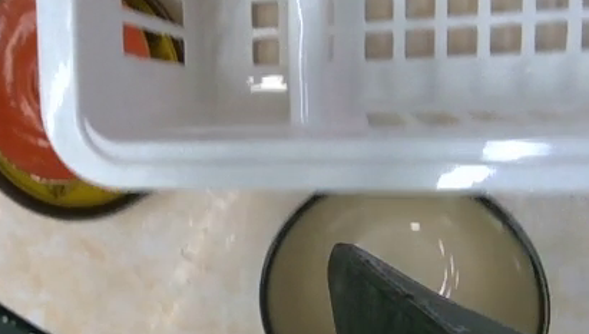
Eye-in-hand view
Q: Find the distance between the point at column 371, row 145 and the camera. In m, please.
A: Approximately 0.21 metres.
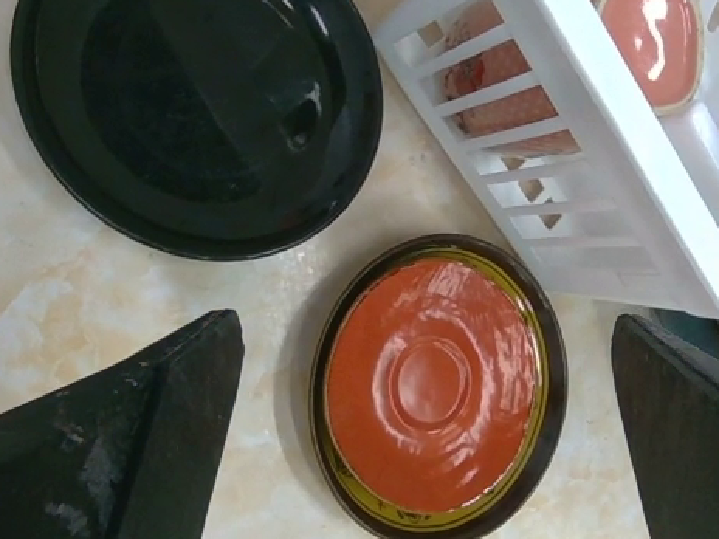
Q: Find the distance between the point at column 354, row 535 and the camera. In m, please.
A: Approximately 0.32 metres.
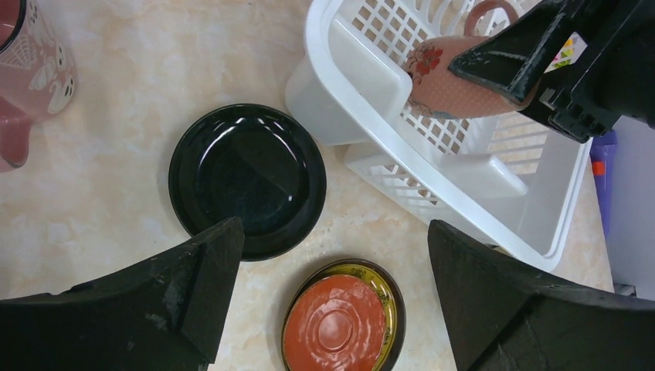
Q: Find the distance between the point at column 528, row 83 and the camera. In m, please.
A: Approximately 0.22 metres.
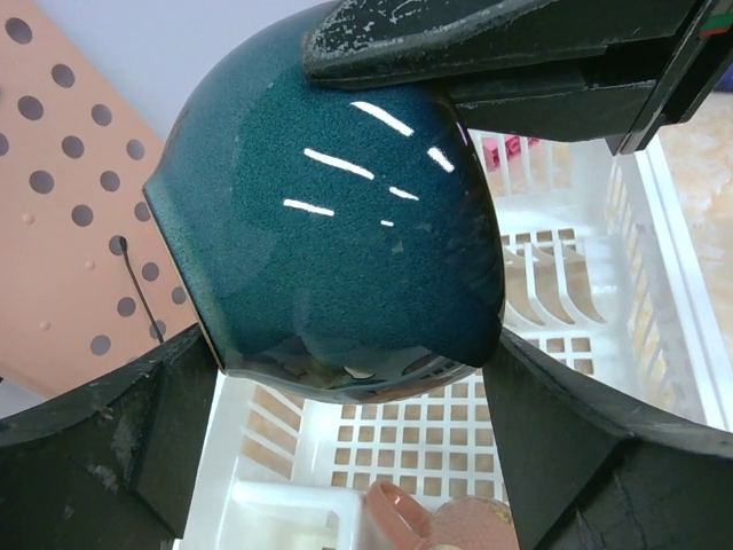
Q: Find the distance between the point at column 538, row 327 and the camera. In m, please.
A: Approximately 0.43 metres.
